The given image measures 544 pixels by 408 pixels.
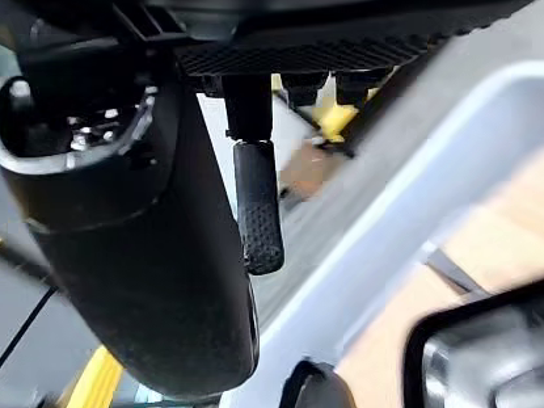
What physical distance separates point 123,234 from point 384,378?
0.45 meters

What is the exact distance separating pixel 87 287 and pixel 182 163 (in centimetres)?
3.1

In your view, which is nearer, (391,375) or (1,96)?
(1,96)

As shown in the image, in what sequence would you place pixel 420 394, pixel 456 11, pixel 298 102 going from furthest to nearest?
pixel 420 394 > pixel 298 102 > pixel 456 11

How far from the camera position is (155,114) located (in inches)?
2.35

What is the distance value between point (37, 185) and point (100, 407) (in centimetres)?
77.6

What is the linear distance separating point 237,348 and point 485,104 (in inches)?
17.14

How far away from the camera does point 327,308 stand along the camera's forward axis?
1.735ft

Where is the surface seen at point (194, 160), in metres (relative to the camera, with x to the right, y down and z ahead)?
(-0.014, -0.008, 0.069)

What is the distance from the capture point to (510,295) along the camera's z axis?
0.33m

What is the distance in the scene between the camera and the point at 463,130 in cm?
45.0

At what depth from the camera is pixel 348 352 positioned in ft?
1.71

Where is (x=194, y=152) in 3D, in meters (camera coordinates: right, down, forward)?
(-0.014, -0.009, 0.069)

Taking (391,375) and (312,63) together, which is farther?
(391,375)

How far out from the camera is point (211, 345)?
95mm

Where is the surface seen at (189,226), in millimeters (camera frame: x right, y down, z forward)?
(-15, 4, 71)

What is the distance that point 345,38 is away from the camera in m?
0.06

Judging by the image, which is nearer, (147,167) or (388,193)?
(147,167)

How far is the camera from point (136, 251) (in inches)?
2.71

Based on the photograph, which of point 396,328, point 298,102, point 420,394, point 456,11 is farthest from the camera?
point 396,328

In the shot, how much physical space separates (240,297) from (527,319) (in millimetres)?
308

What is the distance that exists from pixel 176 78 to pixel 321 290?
484 millimetres

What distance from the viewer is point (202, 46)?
61 mm
